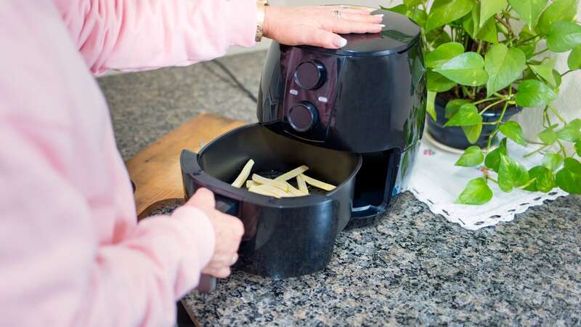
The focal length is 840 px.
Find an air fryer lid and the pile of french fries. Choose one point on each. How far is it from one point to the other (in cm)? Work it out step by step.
Air fryer lid: at (383, 40), depth ≈ 120.9 cm
Pile of french fries: at (279, 182), depth ≈ 127.8 cm
Difference across the image ≈ 25.4 cm
Depth difference = 127.8 - 120.9 = 6.9 cm
Straight-line distance = sqrt(difference across the image^2 + depth difference^2) = sqrt(25.4^2 + 6.9^2) = 26.3 cm
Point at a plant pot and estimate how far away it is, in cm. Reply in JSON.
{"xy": [457, 132], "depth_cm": 153.5}
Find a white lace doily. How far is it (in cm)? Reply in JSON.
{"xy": [454, 179], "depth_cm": 147.8}
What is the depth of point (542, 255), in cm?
129.5
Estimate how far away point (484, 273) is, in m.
1.25
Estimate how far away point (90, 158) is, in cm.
94.1
